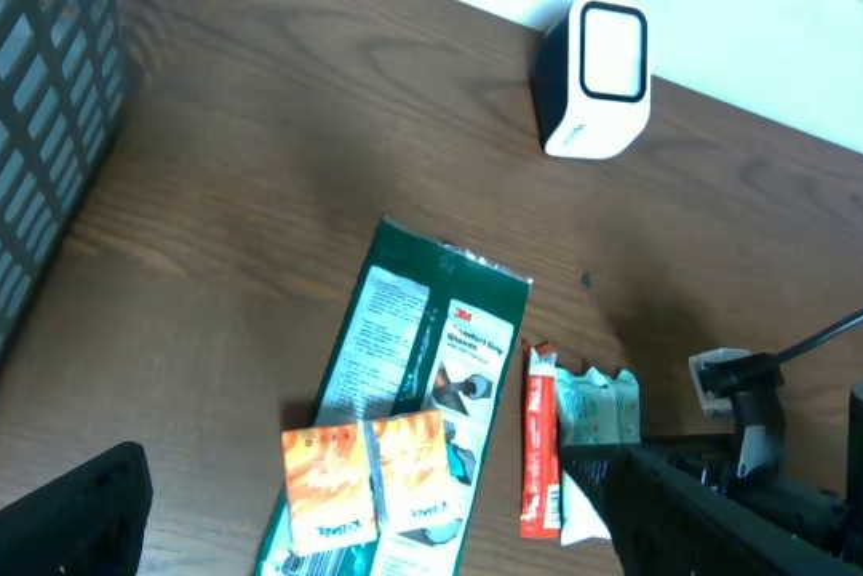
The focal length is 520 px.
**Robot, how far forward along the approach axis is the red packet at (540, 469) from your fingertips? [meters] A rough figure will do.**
0.23 meters.

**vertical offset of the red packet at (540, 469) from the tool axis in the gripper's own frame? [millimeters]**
229 millimeters down.

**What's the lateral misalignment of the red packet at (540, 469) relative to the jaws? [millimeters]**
129 millimeters right.

